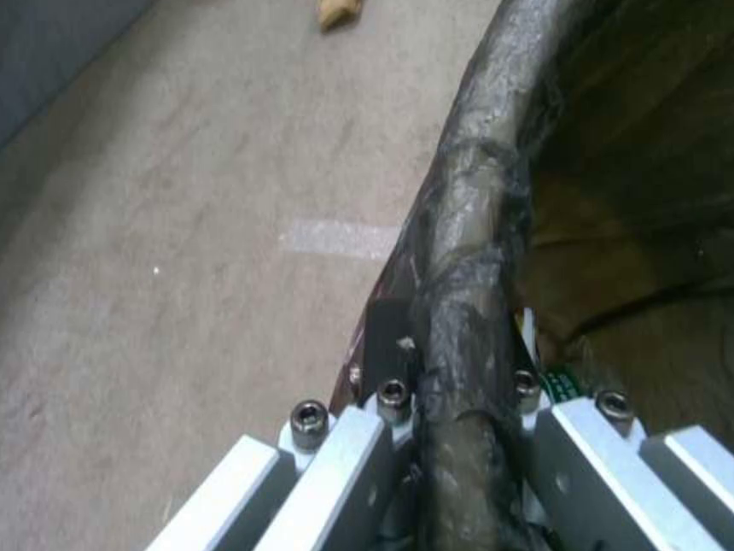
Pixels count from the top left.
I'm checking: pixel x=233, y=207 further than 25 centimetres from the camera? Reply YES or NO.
YES
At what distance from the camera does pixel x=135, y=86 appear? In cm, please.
Around 73.4 centimetres.
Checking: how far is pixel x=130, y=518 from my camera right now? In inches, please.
Its depth is about 16.9 inches.
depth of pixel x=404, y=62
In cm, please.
Pixel x=404, y=62 sits about 75.0 centimetres away.
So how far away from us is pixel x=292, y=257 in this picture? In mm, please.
It's roughly 563 millimetres from the lens.
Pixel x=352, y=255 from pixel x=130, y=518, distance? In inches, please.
It's about 13.3 inches.
